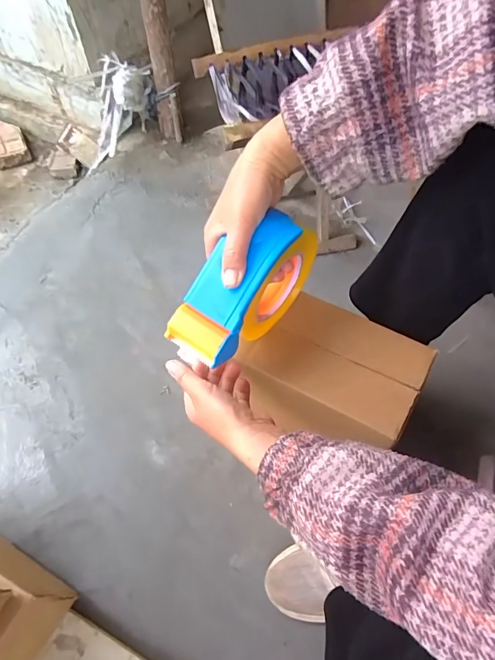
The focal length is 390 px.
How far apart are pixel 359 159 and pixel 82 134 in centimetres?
89.9

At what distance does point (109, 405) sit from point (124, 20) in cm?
83.6

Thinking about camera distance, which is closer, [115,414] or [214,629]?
[214,629]

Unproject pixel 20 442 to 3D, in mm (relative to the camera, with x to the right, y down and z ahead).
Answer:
(-373, 190, 619)

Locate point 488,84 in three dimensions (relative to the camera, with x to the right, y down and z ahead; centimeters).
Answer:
(15.4, -15.2, 27.5)

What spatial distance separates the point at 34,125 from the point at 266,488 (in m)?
1.16

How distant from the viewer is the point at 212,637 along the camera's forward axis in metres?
0.46

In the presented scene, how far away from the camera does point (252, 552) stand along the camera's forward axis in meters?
0.52

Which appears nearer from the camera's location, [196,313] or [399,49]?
[399,49]

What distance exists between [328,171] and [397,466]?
0.25 metres

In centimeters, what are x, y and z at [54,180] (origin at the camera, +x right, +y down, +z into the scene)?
(-46.3, -34.3, 100.8)

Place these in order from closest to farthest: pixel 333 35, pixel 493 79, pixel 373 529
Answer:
1. pixel 373 529
2. pixel 493 79
3. pixel 333 35

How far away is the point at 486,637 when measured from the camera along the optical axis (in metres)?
0.17

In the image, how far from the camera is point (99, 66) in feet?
2.99

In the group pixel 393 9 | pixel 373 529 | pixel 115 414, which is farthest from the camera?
pixel 115 414

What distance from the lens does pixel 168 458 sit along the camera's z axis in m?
0.60

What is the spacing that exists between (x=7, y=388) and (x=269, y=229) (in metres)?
0.57

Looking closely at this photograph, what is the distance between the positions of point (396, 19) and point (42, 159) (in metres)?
1.02

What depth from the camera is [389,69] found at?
1.039ft

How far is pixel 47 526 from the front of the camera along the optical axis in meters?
0.54

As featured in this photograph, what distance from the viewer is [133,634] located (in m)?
0.46

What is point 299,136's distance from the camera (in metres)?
0.34

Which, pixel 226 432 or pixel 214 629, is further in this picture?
pixel 214 629
